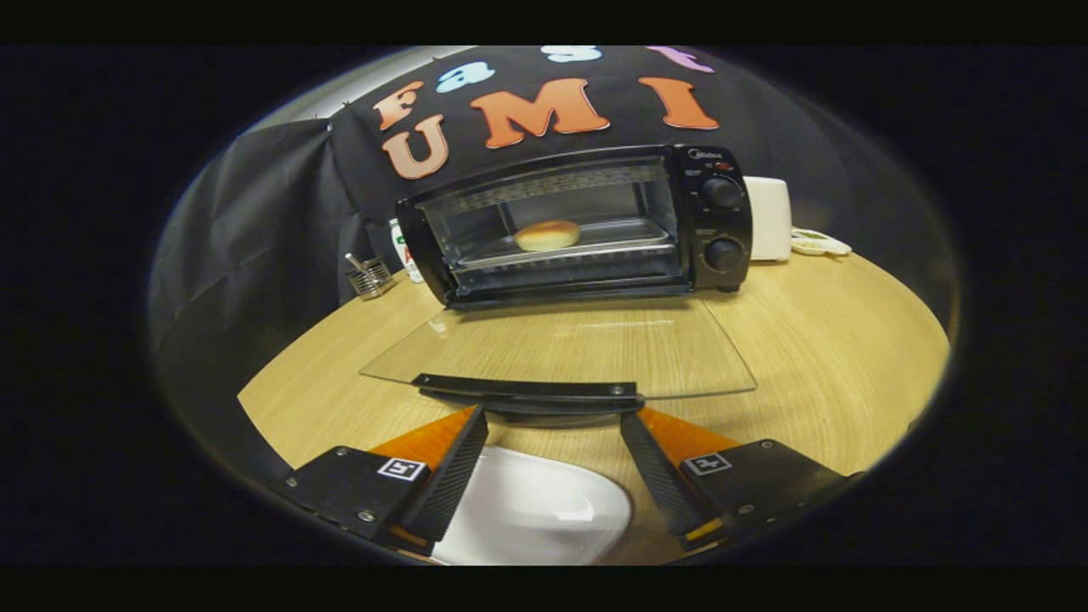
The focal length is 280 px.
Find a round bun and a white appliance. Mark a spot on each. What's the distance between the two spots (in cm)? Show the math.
Round bun: at (548, 235), depth ≈ 29.9 cm
White appliance: at (770, 216), depth ≈ 27.3 cm
Offset across the image ≈ 31.7 cm
Depth offset = 29.9 - 27.3 = 2.6 cm
Total distance = sqrt(offset across the image^2 + depth offset^2) = sqrt(31.7^2 + 2.6^2) = 31.8 cm
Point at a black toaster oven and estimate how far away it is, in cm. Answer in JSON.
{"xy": [718, 223], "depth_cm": 21.1}
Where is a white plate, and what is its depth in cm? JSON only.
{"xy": [536, 509], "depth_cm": 11.2}
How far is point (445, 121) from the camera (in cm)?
64.9
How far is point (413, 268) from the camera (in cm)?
55.6
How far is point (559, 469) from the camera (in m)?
0.132
